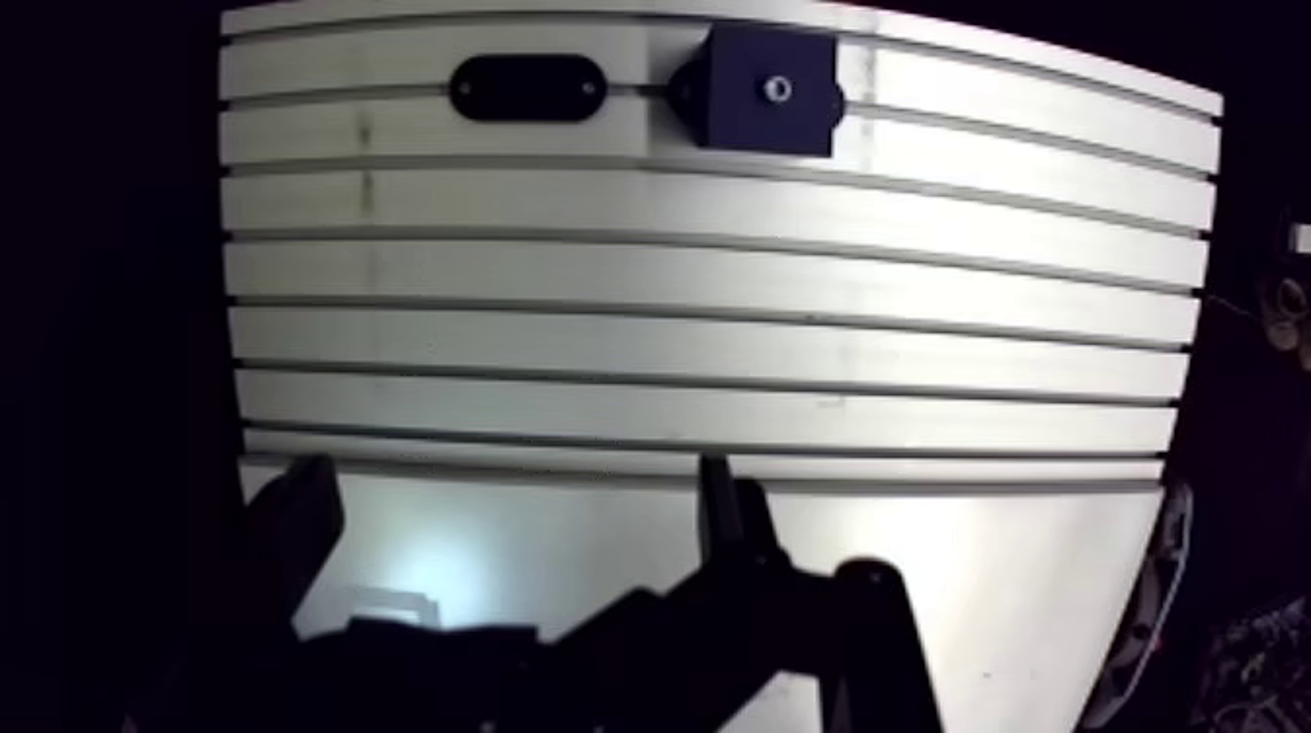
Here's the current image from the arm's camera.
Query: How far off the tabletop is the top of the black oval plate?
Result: Its top is 1.5 cm up.
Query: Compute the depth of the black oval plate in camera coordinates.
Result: Its depth is about 45.5 cm.
